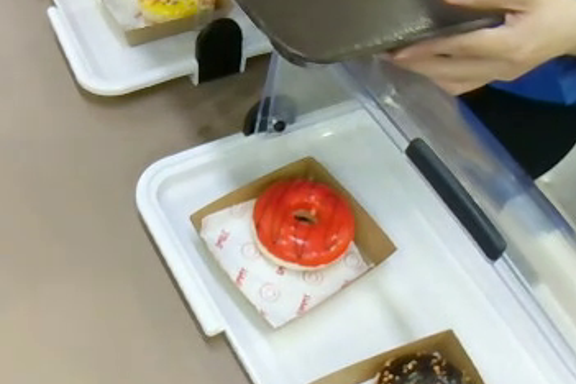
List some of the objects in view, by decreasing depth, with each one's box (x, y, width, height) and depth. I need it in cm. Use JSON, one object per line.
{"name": "brown cardboard box", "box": [190, 158, 205, 109], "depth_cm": 53.2}
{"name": "red frosted donut", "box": [253, 179, 101, 88], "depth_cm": 52.6}

